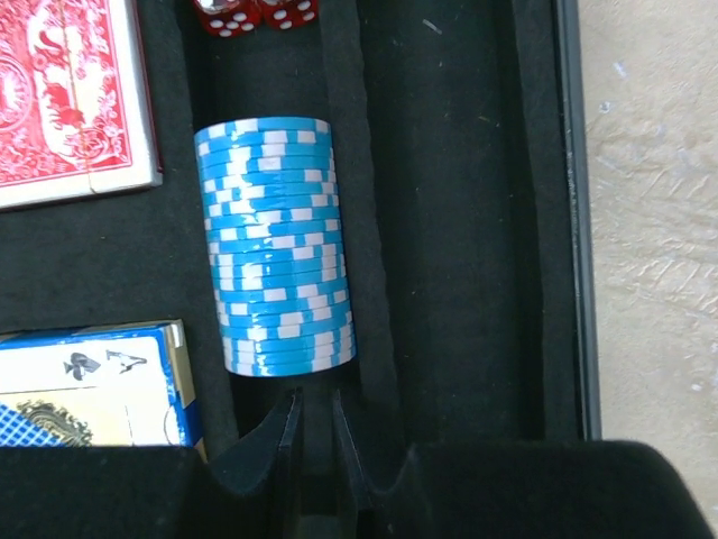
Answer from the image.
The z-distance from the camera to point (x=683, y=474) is 0.03 meters.
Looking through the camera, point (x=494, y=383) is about 0.16 meters away.
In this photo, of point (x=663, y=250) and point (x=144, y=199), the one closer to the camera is point (x=144, y=199).
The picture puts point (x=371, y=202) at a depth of 0.14 meters.
